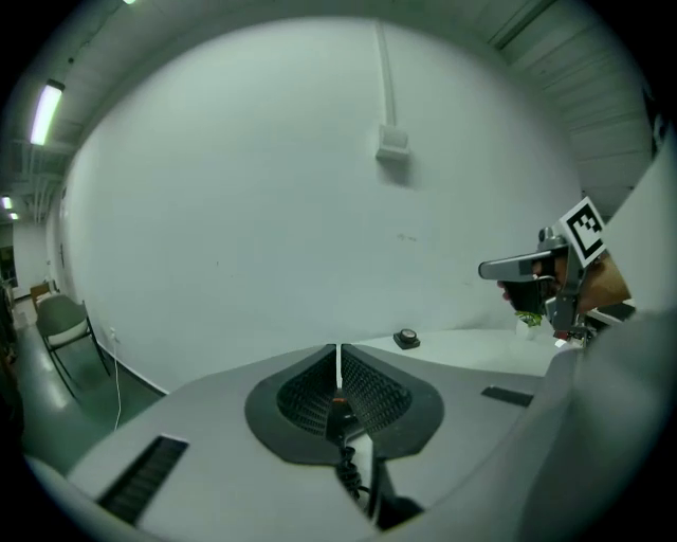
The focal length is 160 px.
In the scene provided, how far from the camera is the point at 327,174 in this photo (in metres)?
0.400

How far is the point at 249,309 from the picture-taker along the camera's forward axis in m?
0.468

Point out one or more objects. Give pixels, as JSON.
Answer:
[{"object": "coiled cord", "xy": [349, 466]}]

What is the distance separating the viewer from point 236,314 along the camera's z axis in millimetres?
470

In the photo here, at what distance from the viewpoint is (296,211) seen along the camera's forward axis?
0.417m

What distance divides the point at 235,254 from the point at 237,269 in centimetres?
4.6

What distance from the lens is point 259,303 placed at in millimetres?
464

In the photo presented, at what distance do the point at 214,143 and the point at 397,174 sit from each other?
588 millimetres

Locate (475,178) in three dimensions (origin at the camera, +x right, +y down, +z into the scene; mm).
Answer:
(478, -318, 411)

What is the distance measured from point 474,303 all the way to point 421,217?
39.6cm

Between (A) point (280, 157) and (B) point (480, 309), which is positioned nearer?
(A) point (280, 157)

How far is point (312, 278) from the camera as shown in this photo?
45.5 centimetres

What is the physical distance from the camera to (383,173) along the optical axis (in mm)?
404

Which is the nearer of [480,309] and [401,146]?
[401,146]

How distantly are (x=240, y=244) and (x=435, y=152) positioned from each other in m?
0.665

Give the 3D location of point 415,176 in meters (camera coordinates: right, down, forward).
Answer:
(0.227, -0.276, 0.408)

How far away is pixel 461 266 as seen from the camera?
1.525 ft

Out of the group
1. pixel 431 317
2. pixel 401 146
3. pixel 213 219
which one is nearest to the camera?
pixel 401 146
